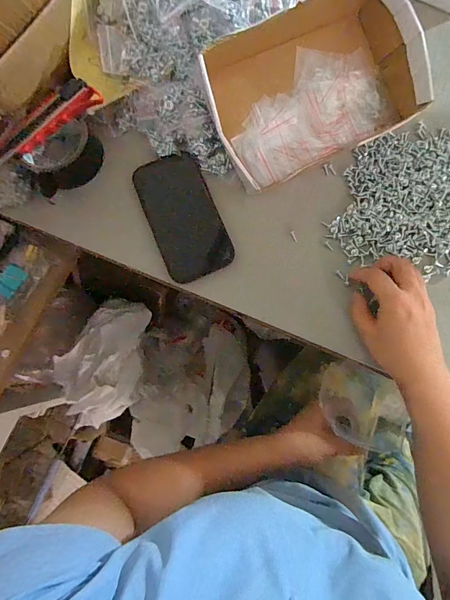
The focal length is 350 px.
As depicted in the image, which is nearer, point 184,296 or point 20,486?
point 184,296

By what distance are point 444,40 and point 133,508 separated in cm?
71.5

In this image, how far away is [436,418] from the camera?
0.328 m

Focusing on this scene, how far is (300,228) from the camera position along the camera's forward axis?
0.423 m

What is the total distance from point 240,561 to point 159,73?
1.652 feet

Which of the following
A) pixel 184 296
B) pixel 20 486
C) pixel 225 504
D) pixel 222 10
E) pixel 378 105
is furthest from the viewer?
pixel 20 486

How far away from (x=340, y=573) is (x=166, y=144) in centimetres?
46.7

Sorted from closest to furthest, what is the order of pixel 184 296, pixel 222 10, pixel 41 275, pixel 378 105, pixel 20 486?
pixel 222 10
pixel 378 105
pixel 41 275
pixel 184 296
pixel 20 486

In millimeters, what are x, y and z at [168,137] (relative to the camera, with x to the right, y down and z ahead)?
(-69, -212, 441)

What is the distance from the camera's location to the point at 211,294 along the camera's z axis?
41.9 cm

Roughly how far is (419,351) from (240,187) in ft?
0.908

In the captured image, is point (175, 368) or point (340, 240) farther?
point (175, 368)

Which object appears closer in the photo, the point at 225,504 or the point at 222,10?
the point at 225,504

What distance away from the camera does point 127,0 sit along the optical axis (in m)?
0.396

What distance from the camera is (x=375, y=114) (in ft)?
1.370

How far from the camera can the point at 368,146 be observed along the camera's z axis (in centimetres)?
41.8

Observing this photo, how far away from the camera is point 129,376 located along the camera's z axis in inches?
31.30

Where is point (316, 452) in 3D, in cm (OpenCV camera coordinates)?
(11.5, 17.7, 44.2)

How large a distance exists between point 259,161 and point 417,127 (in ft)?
0.717

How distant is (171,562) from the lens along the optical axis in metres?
0.262

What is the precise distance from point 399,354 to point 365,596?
186mm

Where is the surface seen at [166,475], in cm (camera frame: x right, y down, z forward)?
(-6.1, 19.3, 44.2)

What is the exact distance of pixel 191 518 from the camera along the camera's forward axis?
303 millimetres
